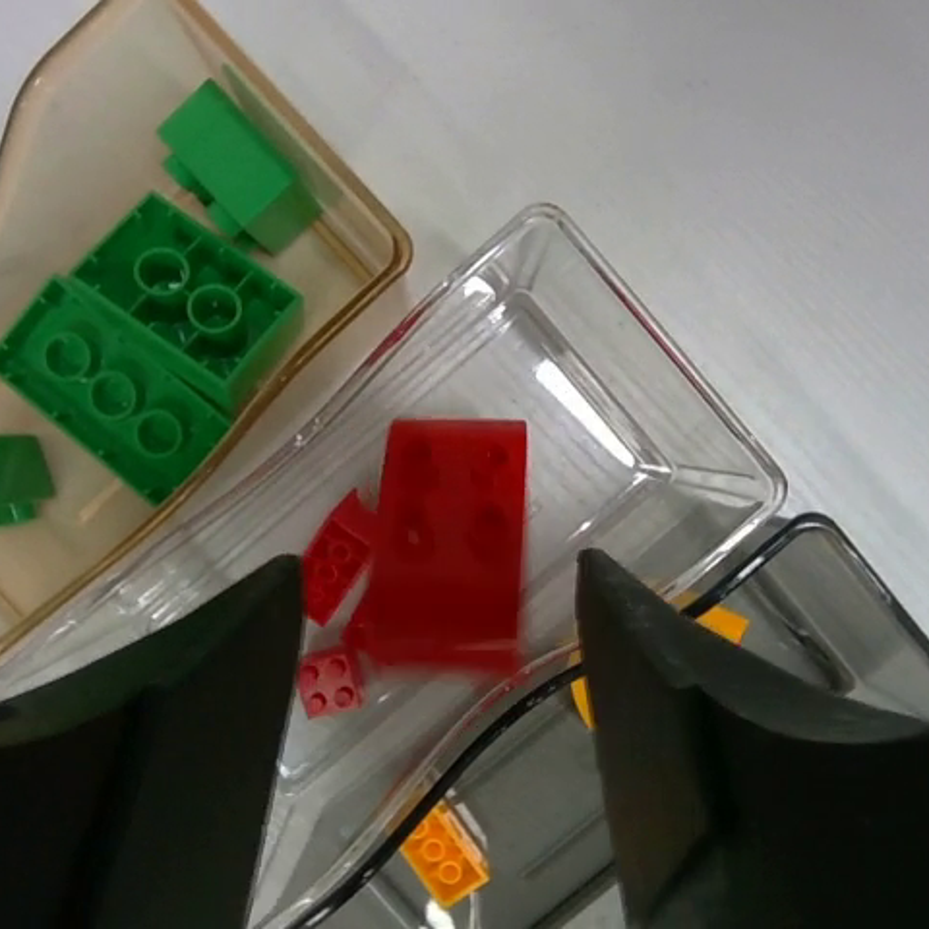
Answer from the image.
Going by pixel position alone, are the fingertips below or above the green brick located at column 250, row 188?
Below.
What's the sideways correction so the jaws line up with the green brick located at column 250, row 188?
0.046 m to the left.
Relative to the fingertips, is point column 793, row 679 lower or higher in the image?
Lower.
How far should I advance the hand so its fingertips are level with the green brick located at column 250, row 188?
0.089 m.
